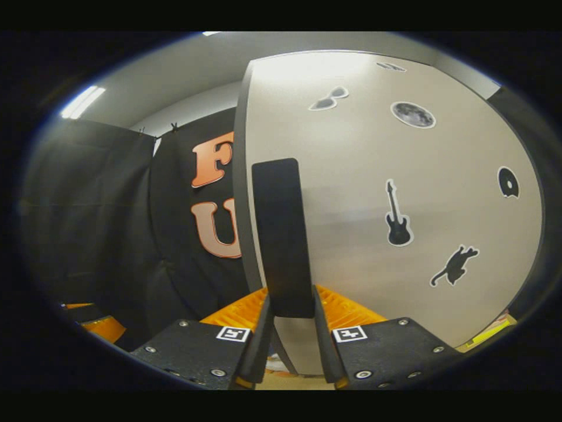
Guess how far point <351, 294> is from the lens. roughly 124 millimeters
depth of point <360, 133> roughly 135 millimeters
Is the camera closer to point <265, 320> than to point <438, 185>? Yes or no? yes
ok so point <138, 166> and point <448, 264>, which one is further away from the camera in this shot point <138, 166>
